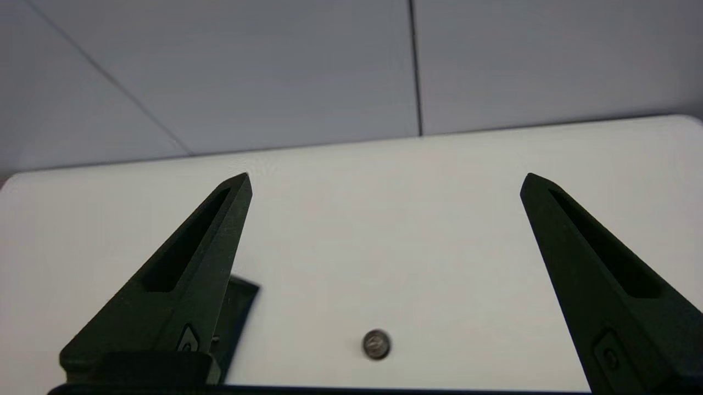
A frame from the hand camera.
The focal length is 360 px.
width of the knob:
0.03 meters
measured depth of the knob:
0.42 meters
